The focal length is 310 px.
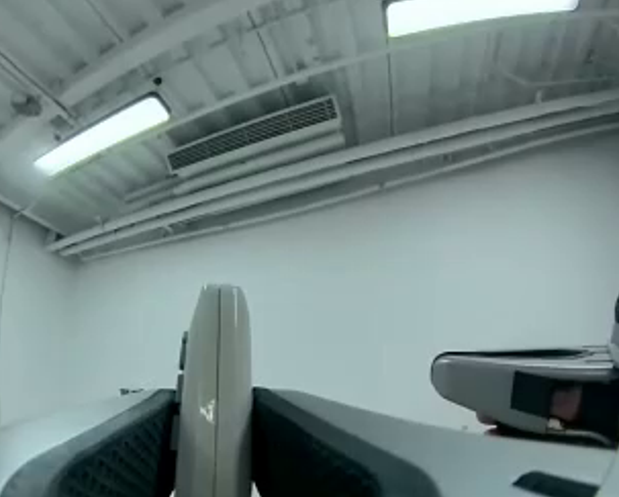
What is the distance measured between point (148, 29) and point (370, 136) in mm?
2083

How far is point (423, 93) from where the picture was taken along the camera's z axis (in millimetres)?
2505

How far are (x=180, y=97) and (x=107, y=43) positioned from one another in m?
0.678

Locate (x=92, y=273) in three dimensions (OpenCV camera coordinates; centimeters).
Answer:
(-269.5, 33.4, 325.8)

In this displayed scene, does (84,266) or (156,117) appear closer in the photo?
(156,117)

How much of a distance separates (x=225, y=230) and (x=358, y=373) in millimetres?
1840

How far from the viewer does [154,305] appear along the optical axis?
2881 mm

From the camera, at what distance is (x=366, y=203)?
113.08 inches

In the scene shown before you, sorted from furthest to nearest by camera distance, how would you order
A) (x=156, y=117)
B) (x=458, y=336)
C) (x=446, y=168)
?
1. (x=446, y=168)
2. (x=458, y=336)
3. (x=156, y=117)

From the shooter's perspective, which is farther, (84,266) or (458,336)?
(84,266)

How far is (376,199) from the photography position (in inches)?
112.70

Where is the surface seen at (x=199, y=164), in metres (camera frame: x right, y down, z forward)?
(-0.890, -0.708, 2.401)

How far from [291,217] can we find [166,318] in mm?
1583

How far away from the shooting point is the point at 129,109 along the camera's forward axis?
1659 millimetres

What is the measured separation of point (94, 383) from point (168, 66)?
3185 millimetres

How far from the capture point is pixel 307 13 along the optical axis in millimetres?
1736

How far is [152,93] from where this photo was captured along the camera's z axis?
1654mm

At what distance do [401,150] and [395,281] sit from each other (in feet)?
3.502

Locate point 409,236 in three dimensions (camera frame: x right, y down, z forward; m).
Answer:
(0.838, -0.099, 2.668)

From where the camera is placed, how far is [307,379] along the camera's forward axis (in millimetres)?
2342

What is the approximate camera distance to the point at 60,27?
1294 millimetres

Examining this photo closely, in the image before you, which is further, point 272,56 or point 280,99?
point 280,99

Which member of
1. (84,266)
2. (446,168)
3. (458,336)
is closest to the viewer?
(458,336)
